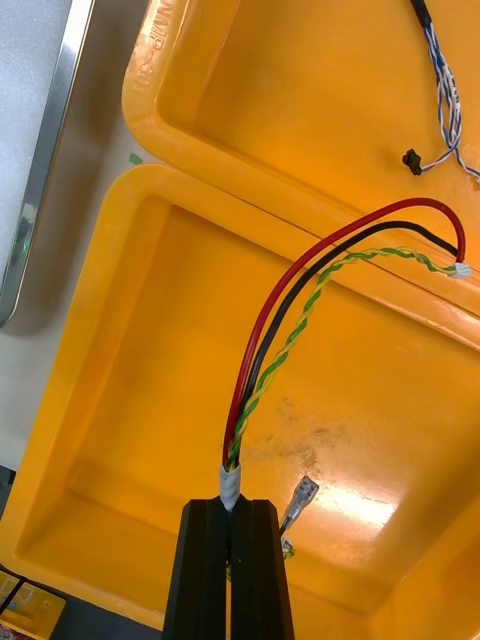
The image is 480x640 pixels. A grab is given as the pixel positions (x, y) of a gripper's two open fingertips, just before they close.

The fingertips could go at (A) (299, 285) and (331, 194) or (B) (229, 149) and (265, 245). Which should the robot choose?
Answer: A

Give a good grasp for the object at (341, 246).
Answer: [[334, 183], [342, 308]]

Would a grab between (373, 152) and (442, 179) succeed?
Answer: Yes

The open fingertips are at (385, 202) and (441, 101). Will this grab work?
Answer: No

